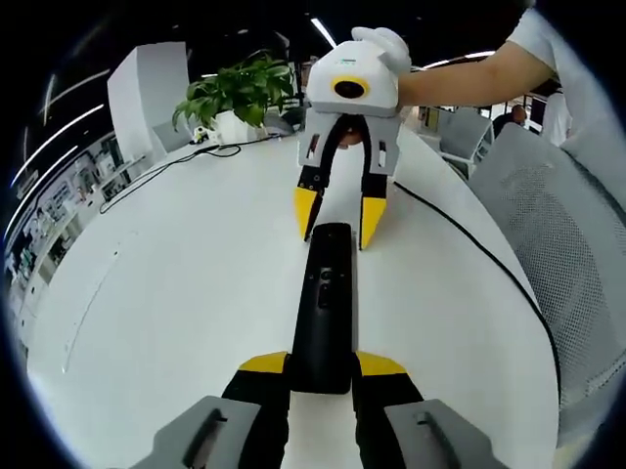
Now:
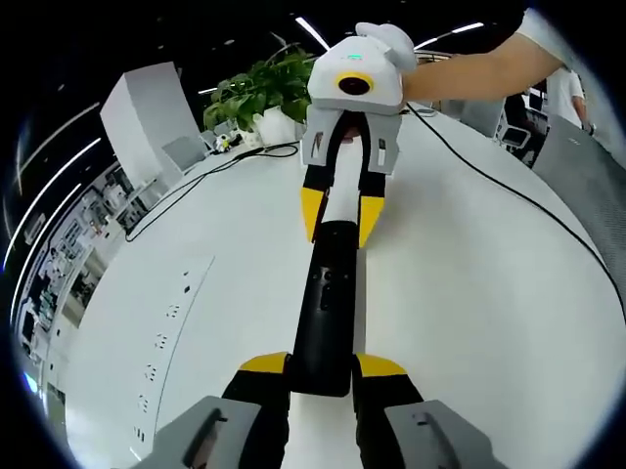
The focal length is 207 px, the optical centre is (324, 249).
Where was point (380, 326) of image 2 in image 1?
[185, 295]
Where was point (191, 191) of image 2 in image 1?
[155, 178]
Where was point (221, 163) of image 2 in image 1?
[184, 155]
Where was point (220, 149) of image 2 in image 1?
[195, 140]
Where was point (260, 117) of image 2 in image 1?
[220, 118]
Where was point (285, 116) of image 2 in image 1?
[238, 120]
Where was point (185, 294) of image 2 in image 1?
[115, 257]
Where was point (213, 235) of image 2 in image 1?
[146, 217]
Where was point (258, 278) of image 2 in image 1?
[150, 251]
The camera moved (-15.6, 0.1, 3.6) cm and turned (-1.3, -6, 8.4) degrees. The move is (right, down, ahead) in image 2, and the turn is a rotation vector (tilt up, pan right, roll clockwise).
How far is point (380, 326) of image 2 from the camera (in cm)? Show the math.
Match in image 1: (185, 295)
Lens distortion: too large to triangulate
Depth by eye ≈ 14.8 cm
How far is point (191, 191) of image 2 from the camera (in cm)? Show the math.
Match in image 1: (155, 178)
Lens distortion: too large to triangulate
Depth by eye ≈ 54.1 cm
